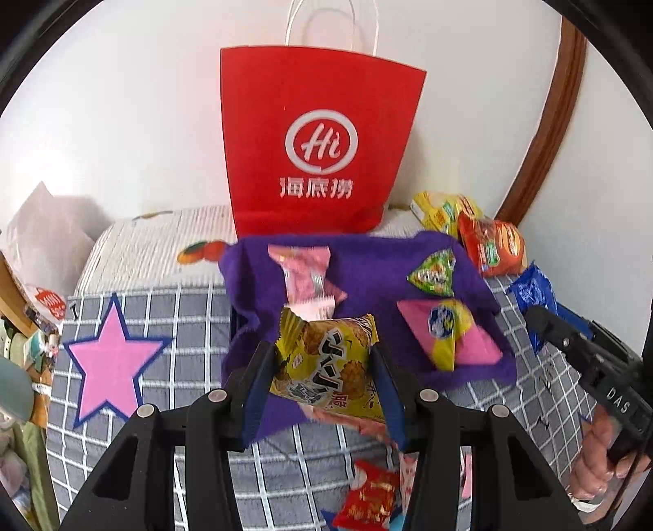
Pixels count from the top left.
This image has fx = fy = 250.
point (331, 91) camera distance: 8 in.
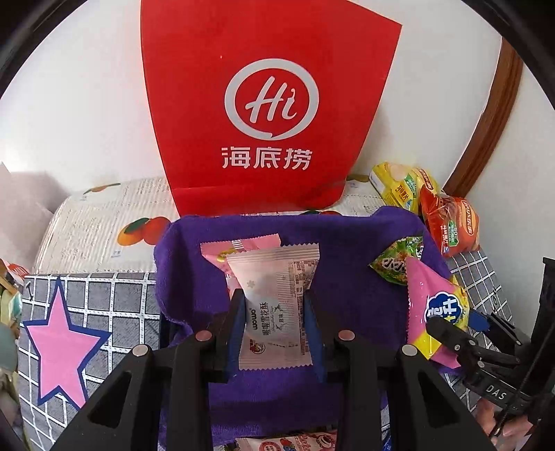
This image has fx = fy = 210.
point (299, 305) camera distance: 4 in.
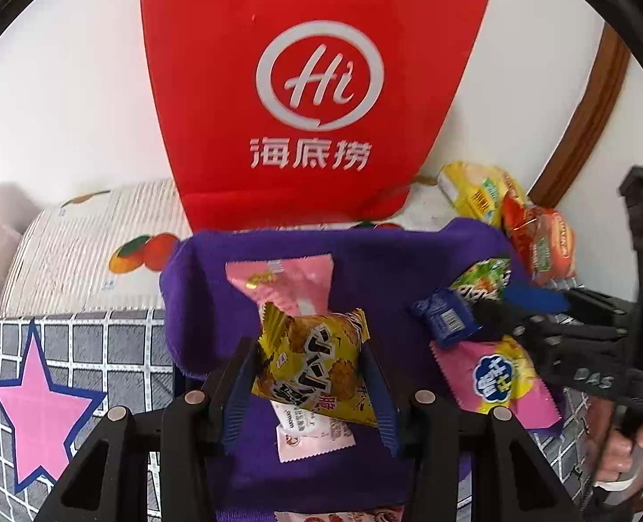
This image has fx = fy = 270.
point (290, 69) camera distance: 6 in.
